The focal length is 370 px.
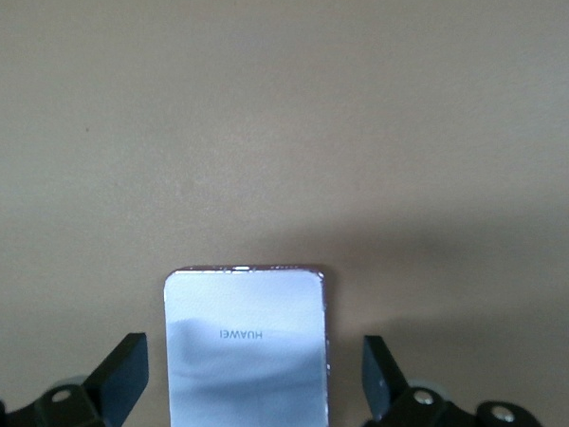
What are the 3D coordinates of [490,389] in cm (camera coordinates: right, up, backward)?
(9.7, -8.3, -17.2)

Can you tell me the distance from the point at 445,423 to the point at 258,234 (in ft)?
0.366

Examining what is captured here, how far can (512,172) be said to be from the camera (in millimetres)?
172

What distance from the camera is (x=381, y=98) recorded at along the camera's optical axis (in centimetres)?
17.8

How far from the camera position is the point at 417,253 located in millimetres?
176

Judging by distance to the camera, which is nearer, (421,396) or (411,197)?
(421,396)

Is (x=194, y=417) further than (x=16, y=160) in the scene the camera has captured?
No

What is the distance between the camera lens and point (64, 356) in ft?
0.629

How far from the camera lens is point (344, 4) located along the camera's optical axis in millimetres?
180

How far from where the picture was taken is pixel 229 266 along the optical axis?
0.182 m

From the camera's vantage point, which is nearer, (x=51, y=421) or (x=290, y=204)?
(x=51, y=421)

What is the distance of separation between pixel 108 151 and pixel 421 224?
6.42 inches

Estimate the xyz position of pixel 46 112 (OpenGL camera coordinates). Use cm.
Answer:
(-12.8, 5.4, -19.4)

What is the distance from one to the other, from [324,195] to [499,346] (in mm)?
108

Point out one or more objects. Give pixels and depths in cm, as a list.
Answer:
- phone (247, 348): 16.7 cm

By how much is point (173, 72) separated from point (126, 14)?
41mm

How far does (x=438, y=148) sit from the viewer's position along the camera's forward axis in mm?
175

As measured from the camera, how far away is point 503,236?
0.564ft
